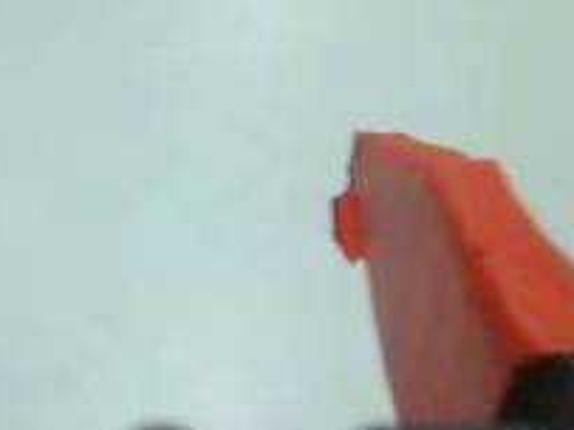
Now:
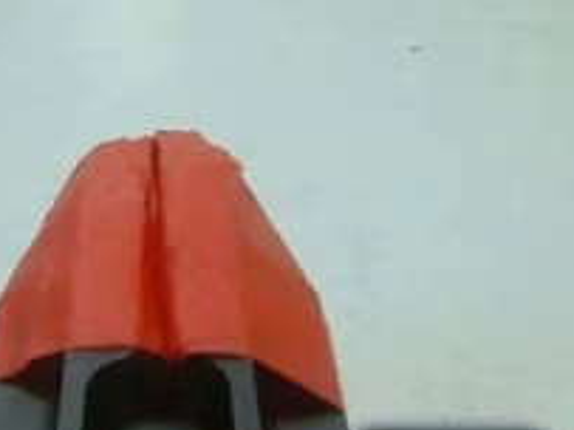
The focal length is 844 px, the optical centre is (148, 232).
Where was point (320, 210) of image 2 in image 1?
[367, 381]
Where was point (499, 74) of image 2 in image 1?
out of view
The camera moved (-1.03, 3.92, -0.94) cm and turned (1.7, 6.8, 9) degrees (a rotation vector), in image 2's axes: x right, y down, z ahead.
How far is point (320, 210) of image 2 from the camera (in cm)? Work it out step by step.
Same point in image 1: (367, 381)
Lens distortion: small
With the camera's turn undone = (367, 381) rotated by (-1.7, -6.8, -9) degrees = (286, 375)
Disparity in y = 375 - 210 = 165 px
Pixels from centre = 375 - 232 = 143 px
Depth = (focal length * move down - pixels from centre * move ahead) / disparity = (844 * 3.92 - 143 * (-0.94)) / 165 = (3308.48 - (-134.42)) / 165 = 3442.9 / 165 = 20.9 cm
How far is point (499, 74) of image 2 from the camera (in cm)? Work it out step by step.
Same point in image 1: out of view, so can't triangulate
Estimated depth ~ 24.7 cm
